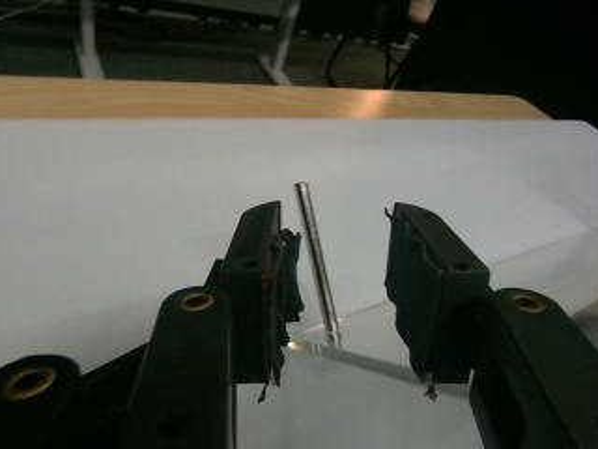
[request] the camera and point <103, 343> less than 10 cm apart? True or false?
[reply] false
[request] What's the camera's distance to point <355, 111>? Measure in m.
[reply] 0.403 m
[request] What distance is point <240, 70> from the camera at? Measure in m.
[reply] 1.761 m
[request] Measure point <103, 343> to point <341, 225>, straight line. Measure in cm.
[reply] 14.1 cm
